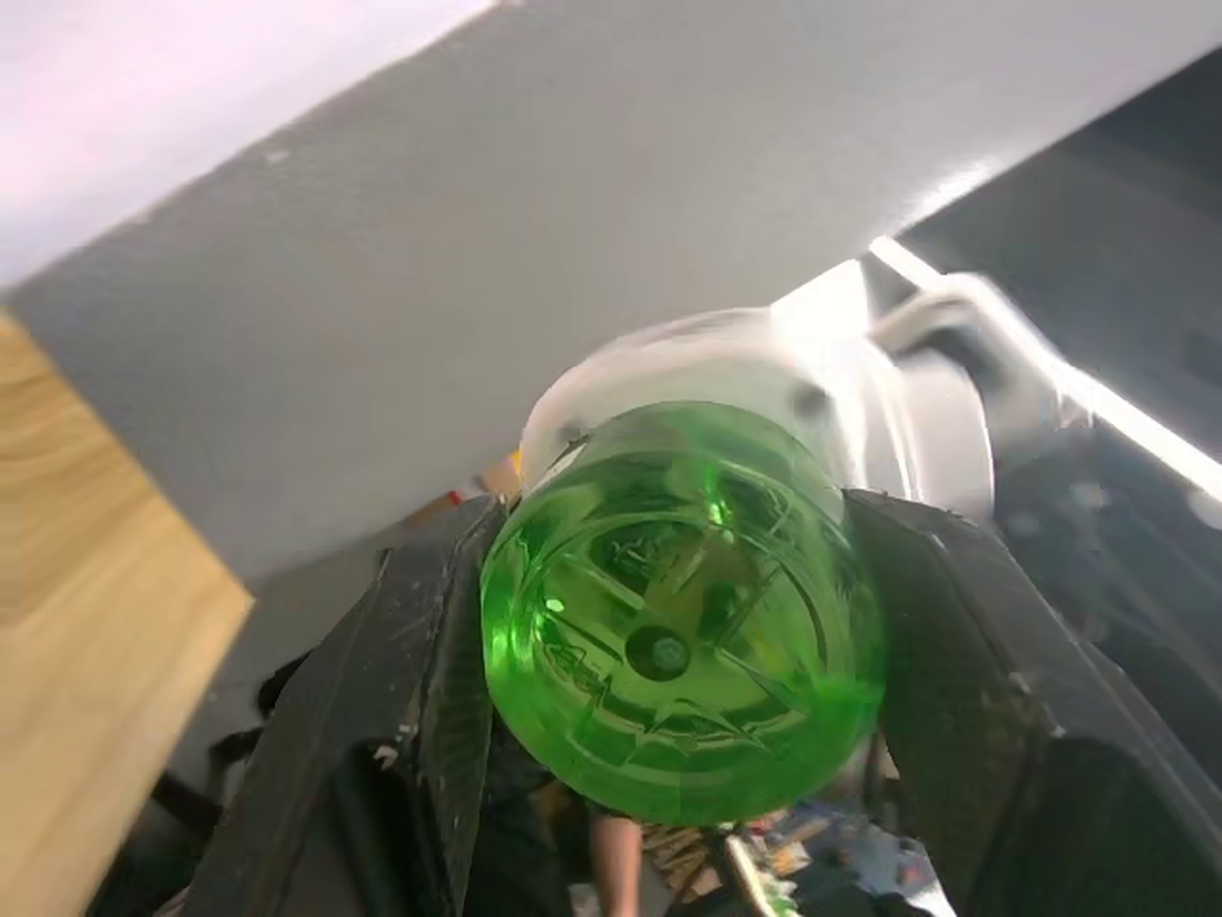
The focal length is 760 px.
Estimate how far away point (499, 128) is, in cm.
64.0
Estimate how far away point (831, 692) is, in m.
0.080
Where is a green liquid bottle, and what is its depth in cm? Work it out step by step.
Position in the image: (684, 621)
Edges: (490, 681), (855, 558)
Size in the image = √((855 - 490)² + (681 - 558)²) = 385 px
True size ≈ 4.2 cm
Distance = focal length · true size / size in the image = 760 · 4.2 / 385 = 8.3 cm
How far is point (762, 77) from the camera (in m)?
0.662
